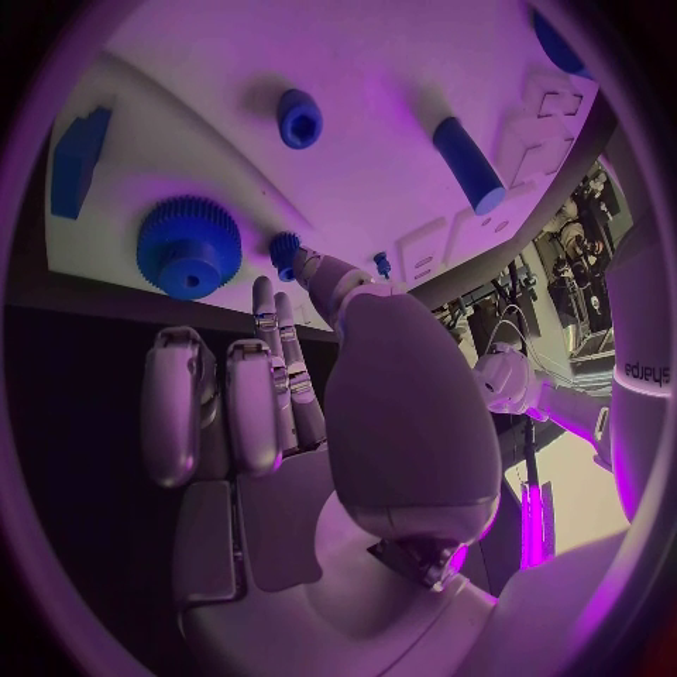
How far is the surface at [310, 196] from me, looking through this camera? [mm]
84 millimeters
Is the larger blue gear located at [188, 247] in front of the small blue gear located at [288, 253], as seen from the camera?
yes
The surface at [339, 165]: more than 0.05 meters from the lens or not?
yes
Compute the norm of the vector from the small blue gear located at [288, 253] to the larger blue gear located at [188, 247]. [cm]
5.8 centimeters
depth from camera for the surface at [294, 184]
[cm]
7.2 centimeters
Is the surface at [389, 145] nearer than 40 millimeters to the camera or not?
no
